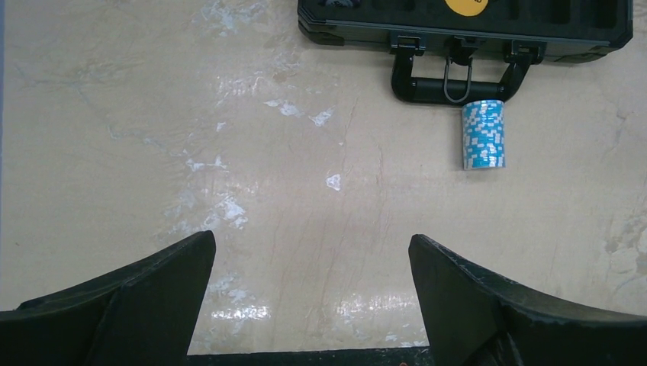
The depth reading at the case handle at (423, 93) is 13.6in.
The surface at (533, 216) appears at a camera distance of 14.6in.
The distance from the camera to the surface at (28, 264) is 13.1in.
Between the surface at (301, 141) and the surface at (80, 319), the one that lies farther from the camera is the surface at (301, 141).
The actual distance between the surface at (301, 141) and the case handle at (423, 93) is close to 5.5in.
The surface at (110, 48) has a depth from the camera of 13.5in.
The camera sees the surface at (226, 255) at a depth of 13.6in.
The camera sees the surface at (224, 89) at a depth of 13.8in.
